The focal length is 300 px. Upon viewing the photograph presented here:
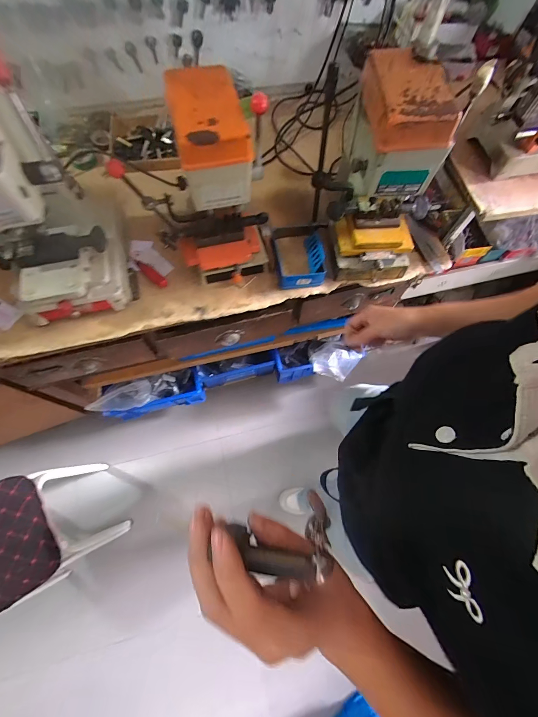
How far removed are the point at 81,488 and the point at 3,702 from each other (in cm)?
65.4

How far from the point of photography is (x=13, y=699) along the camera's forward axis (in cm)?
98.9

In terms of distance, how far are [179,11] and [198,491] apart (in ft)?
4.699

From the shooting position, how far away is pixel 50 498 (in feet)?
3.781

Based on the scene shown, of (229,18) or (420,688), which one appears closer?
(420,688)

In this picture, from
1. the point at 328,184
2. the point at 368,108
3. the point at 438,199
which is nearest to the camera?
the point at 368,108

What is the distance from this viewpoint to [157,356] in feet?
2.630

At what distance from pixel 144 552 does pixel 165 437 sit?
422mm

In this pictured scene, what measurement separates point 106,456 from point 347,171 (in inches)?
51.30

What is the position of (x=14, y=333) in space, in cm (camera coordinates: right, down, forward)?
(-52.4, -5.1, 61.5)

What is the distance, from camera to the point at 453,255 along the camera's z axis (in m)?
0.909

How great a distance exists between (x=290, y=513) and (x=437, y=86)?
1243 mm

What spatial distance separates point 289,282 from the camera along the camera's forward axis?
2.239ft

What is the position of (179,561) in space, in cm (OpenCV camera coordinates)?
(-35.1, 79.5, 116.9)

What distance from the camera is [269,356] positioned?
1.148 metres

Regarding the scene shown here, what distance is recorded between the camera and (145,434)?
4.160 ft

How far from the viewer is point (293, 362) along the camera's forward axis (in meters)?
1.206

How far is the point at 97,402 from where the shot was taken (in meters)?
1.013

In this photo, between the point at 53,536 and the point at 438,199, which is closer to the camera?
the point at 53,536

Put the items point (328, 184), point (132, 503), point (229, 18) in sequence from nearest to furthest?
point (328, 184) < point (229, 18) < point (132, 503)

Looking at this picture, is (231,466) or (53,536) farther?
(231,466)

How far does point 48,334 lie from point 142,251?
273 mm

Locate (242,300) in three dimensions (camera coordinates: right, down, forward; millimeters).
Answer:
(-60, -130, 671)
